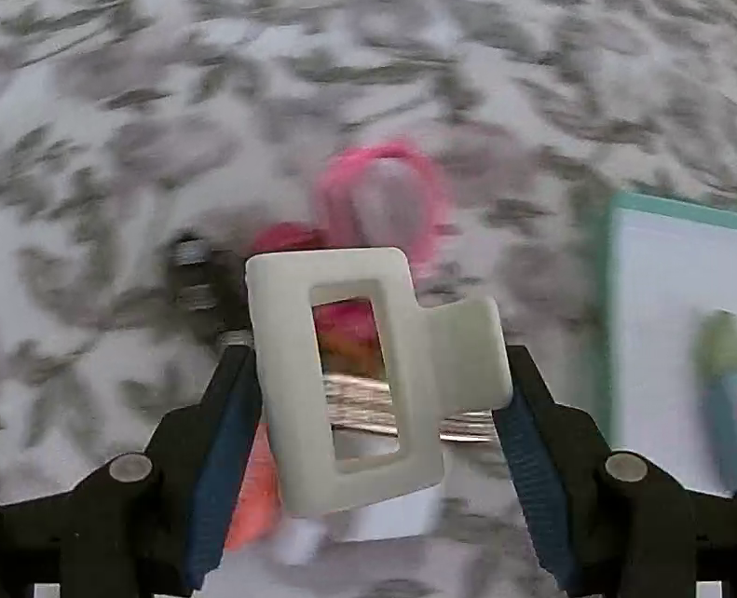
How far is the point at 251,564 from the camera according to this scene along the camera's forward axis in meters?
0.227

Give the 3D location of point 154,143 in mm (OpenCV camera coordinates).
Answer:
(-114, -79, 280)

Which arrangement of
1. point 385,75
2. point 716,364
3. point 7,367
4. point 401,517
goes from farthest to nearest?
point 385,75 > point 716,364 > point 7,367 > point 401,517

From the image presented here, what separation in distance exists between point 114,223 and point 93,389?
8.3 centimetres

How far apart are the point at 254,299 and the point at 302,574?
0.172m

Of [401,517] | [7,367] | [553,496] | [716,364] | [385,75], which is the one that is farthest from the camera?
[385,75]

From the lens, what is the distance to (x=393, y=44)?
0.316 m

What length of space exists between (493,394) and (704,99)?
33.5cm

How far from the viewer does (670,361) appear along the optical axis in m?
0.273

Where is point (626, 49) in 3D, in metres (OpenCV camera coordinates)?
(0.181, -0.168, 0.341)

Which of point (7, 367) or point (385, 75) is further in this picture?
point (385, 75)

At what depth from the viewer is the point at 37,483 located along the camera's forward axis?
0.222 metres

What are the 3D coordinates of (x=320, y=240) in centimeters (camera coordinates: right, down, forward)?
(-2.0, -2.4, 24.0)

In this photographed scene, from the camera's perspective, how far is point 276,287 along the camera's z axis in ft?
0.348

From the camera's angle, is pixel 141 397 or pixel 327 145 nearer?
pixel 141 397

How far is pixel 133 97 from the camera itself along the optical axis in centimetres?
28.6

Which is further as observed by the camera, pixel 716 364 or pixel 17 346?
pixel 716 364

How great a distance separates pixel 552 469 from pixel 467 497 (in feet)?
0.572

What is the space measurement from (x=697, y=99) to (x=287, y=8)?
280mm

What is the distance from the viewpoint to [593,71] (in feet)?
1.066

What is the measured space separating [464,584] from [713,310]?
20.0 centimetres

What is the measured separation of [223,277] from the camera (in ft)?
0.778

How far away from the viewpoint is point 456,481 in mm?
248
